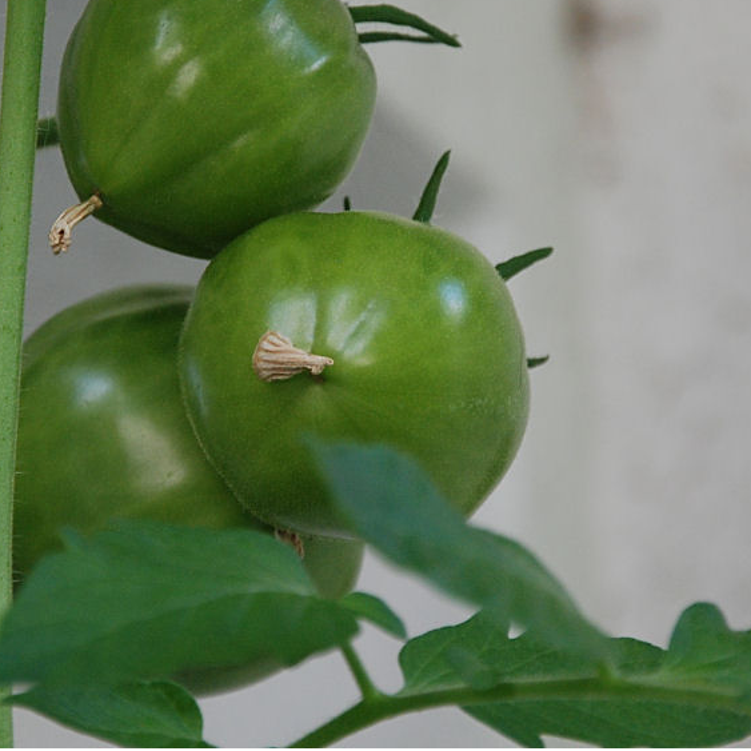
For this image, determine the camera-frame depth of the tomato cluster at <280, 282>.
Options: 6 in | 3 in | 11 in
11 in
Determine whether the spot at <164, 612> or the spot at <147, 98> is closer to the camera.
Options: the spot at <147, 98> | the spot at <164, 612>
the spot at <164, 612>
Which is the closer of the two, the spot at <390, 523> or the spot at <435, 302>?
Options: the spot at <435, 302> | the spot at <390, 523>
the spot at <390, 523>
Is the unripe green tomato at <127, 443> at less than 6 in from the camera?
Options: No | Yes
No
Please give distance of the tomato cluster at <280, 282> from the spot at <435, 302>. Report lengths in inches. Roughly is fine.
1 in
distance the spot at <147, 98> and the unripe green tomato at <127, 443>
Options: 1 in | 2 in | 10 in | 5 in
2 in
